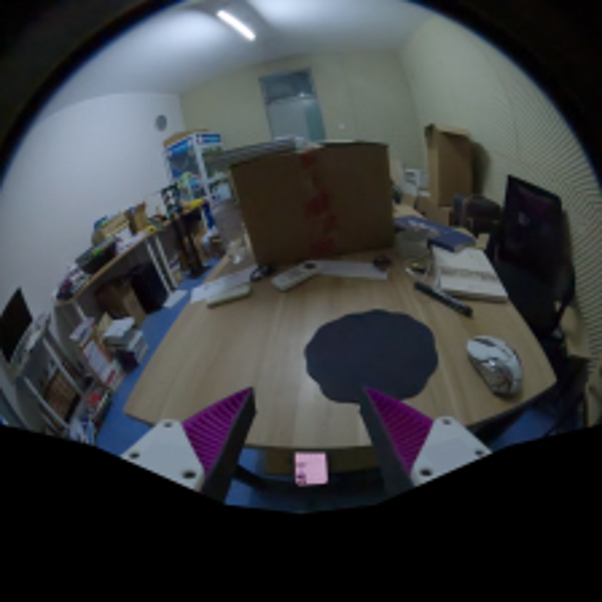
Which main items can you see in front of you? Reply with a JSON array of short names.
["cardboard box", "dark mat", "computer mouse", "wooden desk", "monitor", "pen", "ceiling light"]

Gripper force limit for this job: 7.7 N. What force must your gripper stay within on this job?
Your gripper must stay within 7.7 N.

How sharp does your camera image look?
The image is rather soft and low in resolution, so fine details are blurred.

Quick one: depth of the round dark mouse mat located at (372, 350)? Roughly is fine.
36 cm

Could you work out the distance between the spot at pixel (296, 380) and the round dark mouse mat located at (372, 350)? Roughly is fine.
13 cm

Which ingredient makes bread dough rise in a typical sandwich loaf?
Yeast.

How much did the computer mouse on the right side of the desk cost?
Can't tell from the photo.

